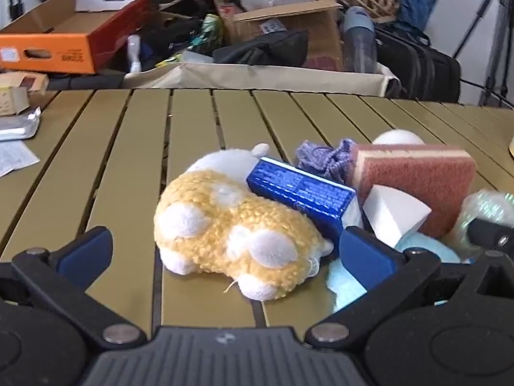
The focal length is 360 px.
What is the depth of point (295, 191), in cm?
21.5
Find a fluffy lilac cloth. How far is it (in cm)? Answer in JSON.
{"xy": [326, 161], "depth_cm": 25.7}
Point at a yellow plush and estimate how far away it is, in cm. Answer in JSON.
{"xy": [212, 226], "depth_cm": 19.3}
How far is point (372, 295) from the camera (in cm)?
7.1
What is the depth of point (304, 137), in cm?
41.2
